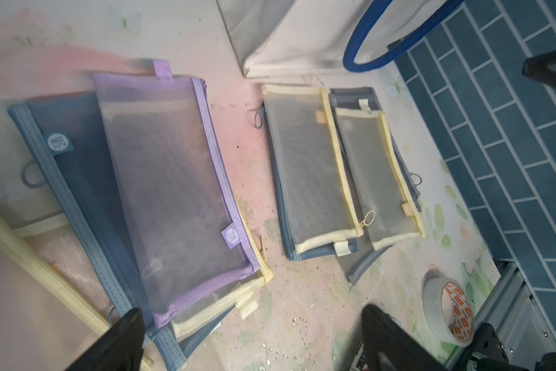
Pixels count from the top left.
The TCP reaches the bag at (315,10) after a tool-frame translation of 3 inches right, 5 inches up and 11 inches forward.
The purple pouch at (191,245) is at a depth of 9 inches.
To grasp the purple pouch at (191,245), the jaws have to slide left.
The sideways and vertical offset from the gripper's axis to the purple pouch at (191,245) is 2 inches left and 3 inches down.
